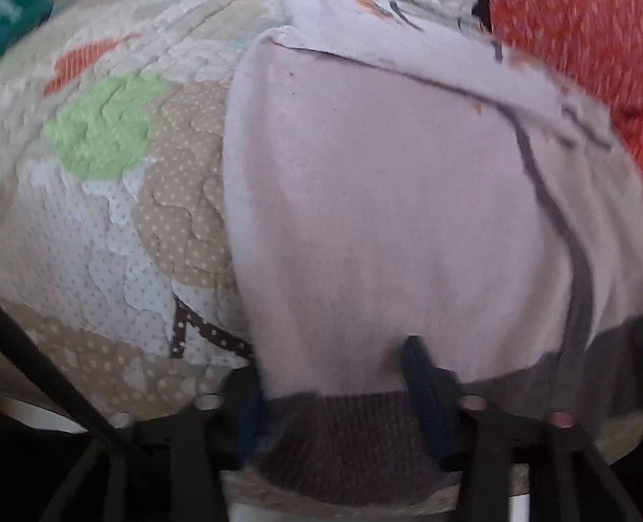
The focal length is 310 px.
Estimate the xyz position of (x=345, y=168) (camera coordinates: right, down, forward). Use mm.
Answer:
(11, -44, 144)

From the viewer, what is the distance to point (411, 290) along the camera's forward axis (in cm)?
12.6

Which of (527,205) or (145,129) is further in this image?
(527,205)

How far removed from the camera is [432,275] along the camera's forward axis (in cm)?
13.0

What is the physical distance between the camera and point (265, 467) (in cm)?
9.5

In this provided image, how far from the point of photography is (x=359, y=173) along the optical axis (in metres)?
0.144

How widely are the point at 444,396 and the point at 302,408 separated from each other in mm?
51

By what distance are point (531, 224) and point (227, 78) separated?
20.4cm

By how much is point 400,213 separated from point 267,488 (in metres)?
0.131

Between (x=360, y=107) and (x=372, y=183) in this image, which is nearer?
(x=372, y=183)

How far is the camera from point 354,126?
0.157 metres

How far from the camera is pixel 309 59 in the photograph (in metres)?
0.187

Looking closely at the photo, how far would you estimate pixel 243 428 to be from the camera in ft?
0.234

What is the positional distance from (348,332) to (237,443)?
6.3 centimetres

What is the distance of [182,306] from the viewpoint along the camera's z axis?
120mm

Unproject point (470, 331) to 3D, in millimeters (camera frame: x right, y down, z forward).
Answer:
(66, 31, 123)

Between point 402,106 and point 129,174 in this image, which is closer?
point 129,174
